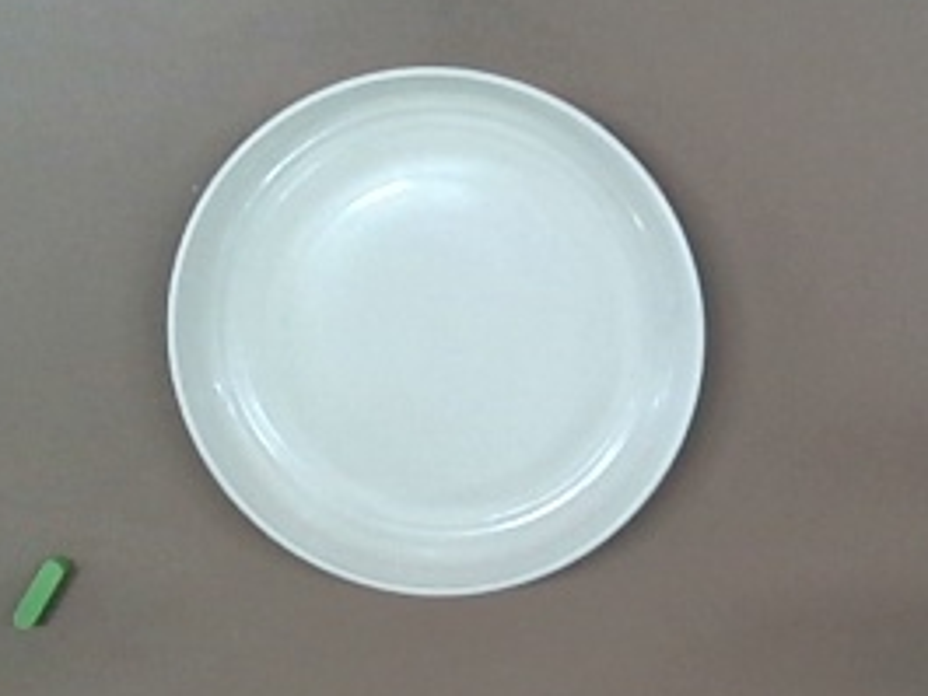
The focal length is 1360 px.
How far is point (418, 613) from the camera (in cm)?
55.1
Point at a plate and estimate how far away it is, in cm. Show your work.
Pixel: (439, 334)
Endpoints: (169, 330), (702, 330)
Size in pixels = 702 - 169 = 533 px
Physical size ≈ 19.7 cm
Depth = focal length * physical size / size in pixels = 1360 * 19.7 / 533 = 50.3 cm
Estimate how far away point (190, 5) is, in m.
0.502
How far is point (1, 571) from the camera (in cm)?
54.3
